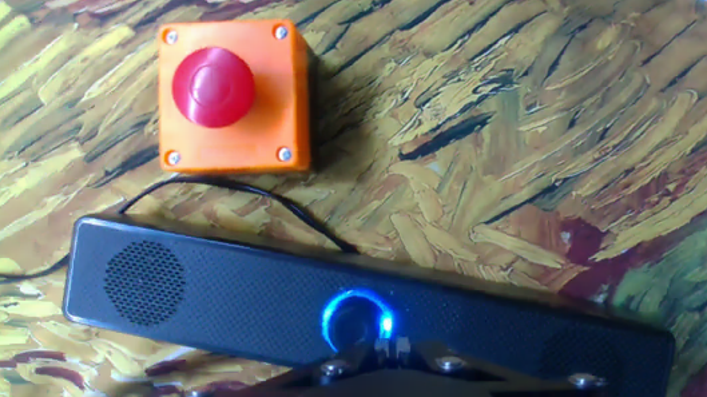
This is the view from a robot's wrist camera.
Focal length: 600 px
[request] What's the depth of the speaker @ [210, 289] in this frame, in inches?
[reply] 12.6 inches
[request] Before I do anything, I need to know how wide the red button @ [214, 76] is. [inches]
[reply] 1.6 inches
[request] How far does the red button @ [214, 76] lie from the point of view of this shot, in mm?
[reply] 291 millimeters
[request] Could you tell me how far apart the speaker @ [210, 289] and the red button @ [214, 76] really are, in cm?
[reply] 11.2 centimeters
